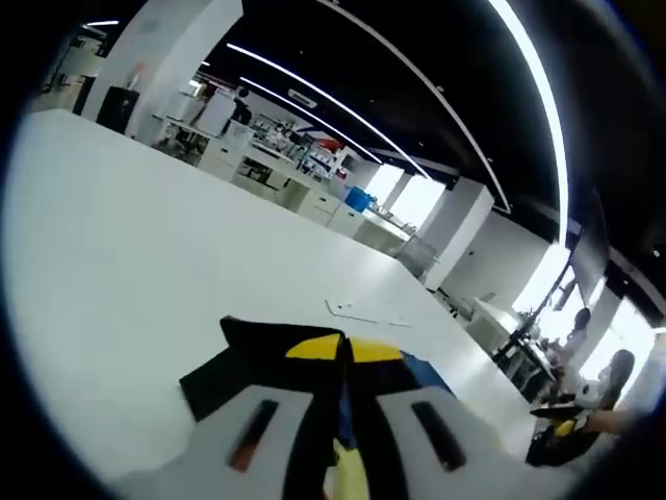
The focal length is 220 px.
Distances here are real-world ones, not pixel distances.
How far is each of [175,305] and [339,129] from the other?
6713 mm

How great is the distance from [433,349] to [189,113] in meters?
2.52

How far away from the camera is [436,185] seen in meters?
5.87

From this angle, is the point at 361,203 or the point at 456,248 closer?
the point at 361,203

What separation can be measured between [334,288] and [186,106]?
7.370 feet

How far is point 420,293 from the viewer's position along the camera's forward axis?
96.6 cm

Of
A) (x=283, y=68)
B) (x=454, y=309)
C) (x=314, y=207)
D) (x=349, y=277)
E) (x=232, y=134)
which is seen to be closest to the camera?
(x=349, y=277)

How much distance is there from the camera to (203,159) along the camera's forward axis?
1.68 m

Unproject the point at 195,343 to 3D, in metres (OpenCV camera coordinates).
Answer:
(-0.175, 0.117, 0.198)

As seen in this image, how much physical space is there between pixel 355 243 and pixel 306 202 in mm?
1385

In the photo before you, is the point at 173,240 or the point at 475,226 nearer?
the point at 173,240

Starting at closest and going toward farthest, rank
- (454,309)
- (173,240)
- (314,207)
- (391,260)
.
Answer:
(173,240) < (391,260) < (314,207) < (454,309)

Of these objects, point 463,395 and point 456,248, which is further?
point 456,248

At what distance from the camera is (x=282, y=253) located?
55.1 cm

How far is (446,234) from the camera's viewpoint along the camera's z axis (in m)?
4.32

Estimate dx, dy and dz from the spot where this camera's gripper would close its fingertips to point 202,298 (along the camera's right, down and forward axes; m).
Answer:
(-0.201, 0.028, 0.141)

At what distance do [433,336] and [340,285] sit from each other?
340 millimetres

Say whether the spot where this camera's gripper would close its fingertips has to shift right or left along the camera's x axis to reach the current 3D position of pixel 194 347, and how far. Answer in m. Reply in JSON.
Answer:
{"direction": "left", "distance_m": 0.171}

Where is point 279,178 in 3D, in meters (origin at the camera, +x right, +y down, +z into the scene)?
(-1.430, -1.497, 4.695)

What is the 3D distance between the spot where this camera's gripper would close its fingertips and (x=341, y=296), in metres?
0.41

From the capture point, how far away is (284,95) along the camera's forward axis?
520.4 centimetres

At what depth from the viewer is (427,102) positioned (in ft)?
9.44

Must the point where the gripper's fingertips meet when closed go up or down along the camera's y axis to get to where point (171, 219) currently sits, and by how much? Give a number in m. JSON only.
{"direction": "up", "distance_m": 0.104}

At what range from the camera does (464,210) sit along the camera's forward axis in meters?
4.14

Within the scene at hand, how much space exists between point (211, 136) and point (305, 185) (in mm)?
1165

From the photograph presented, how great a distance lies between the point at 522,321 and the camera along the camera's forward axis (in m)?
2.60

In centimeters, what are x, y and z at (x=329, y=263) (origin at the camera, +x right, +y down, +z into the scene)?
(-4.0, 5.7, 67.8)
